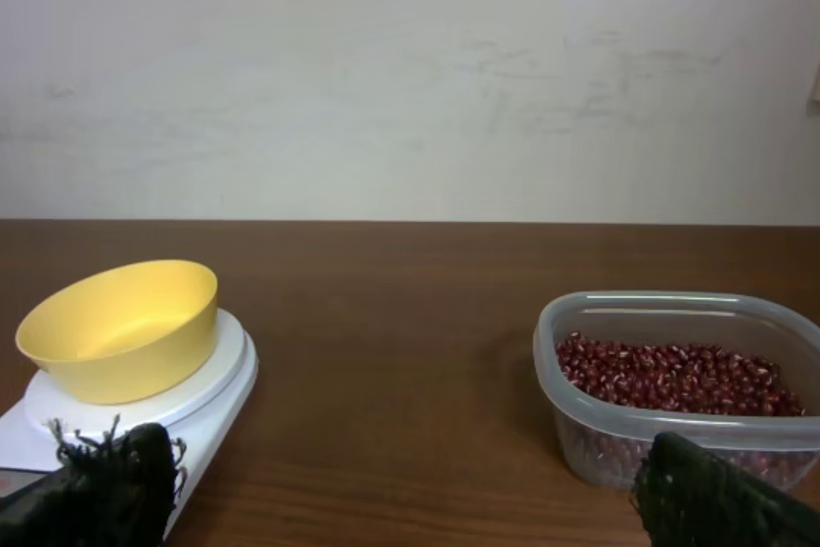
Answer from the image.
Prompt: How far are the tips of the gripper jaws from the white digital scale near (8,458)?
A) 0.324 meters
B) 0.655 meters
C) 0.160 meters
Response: A) 0.324 meters

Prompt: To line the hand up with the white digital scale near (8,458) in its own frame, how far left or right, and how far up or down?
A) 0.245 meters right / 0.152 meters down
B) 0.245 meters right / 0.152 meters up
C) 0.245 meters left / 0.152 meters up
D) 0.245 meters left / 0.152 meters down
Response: D) 0.245 meters left / 0.152 meters down

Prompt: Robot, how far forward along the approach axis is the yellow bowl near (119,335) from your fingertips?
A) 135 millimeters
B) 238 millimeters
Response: B) 238 millimeters

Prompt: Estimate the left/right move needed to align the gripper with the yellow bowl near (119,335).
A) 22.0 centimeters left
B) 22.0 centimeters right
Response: A) 22.0 centimeters left

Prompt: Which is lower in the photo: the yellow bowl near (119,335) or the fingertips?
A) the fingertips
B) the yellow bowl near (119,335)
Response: A) the fingertips

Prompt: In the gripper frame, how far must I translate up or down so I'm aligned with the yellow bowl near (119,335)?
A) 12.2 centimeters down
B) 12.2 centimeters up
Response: A) 12.2 centimeters down

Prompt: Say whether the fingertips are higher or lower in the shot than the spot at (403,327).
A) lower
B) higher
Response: A) lower

